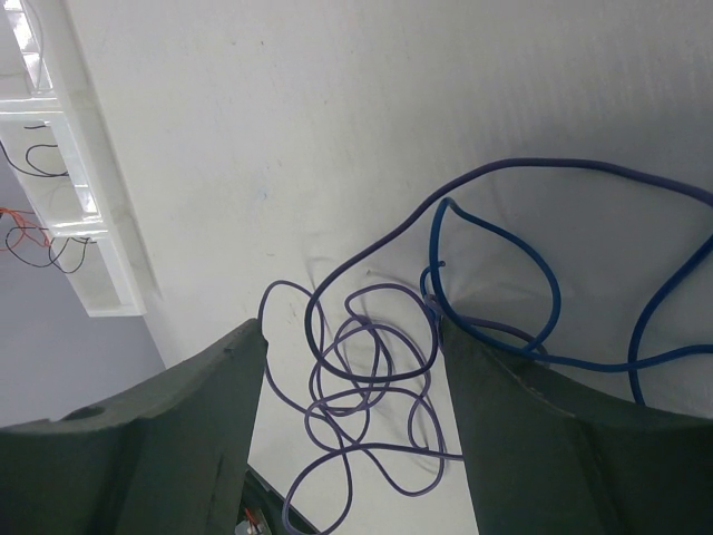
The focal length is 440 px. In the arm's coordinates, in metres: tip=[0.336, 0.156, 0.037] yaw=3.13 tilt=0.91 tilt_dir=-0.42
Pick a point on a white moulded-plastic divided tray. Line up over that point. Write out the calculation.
White moulded-plastic divided tray: at (48, 95)
Going straight down, the gripper lands at: (406, 296)
Offset right in the image ~ -0.390 m
Offset up in the image ~ 0.028 m
Image right, in the arm's axes = (cos(yaw), sin(yaw)) = (cos(3.13), sin(3.13)) = (-1.000, 0.012)
Image up, in the arm's axes = (-sin(yaw), cos(yaw)) = (-0.012, -1.000)
Move = offset right * image right + offset up * image up = -0.390 * (-1.000, 0.012) + 0.028 * (-0.012, -1.000) = (0.390, -0.033) m
Goal = tip + move = (0.336, 0.156) + (0.390, -0.033) = (0.726, 0.123) m
Distance to move = sqrt(0.390**2 + (-0.033)**2) = 0.391 m
Lined up before moving (within 0.02 m)? 0.391 >= 0.02, so no
